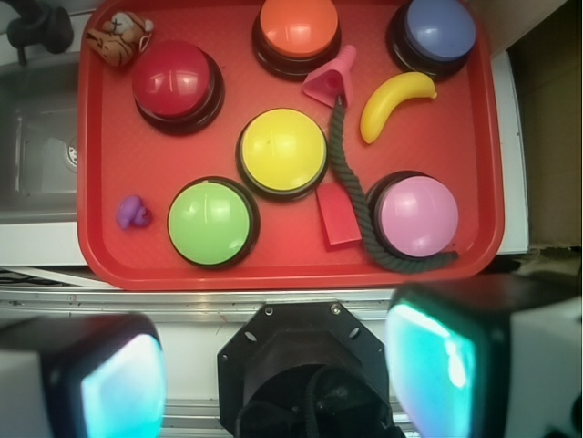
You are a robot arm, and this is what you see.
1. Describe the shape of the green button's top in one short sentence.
The green button's top is round and domed.
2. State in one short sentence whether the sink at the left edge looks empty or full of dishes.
The visible part of the sink looks empty.
3. Could you check if point column 21, row 248 is closer to the camera than 10 centimetres?
Nope
4. What is the depth value of the green button seen at column 213, row 222, in centimeters? Digits only.
25.6
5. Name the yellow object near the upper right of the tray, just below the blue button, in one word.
Banana
